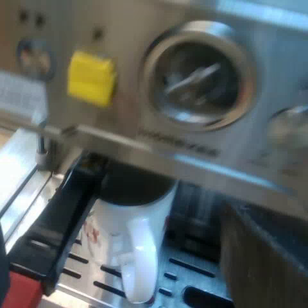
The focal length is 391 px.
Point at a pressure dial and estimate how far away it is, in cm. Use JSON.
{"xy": [198, 76], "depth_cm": 15.1}
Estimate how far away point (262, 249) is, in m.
0.088
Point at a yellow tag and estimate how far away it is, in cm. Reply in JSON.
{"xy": [89, 77], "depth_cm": 16.5}
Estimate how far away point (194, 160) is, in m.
0.182
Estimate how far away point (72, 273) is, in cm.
34.4
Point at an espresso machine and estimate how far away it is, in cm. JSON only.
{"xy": [129, 38], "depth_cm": 15.0}
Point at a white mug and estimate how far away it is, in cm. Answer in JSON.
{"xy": [132, 224], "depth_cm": 27.9}
